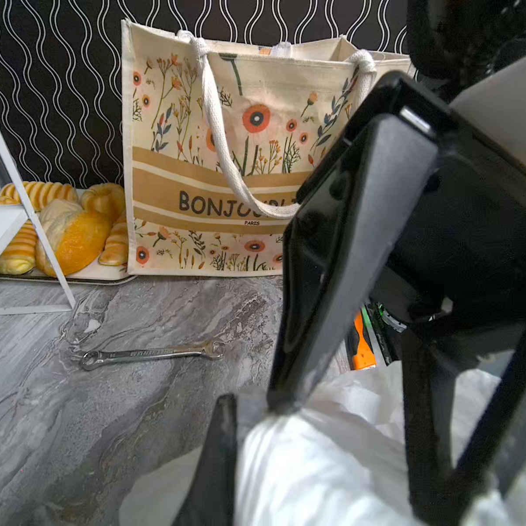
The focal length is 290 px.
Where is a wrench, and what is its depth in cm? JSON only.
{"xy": [94, 358], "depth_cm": 37.3}
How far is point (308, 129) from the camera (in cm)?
33.4
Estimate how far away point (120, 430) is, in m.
0.314
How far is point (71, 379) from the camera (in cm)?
35.3
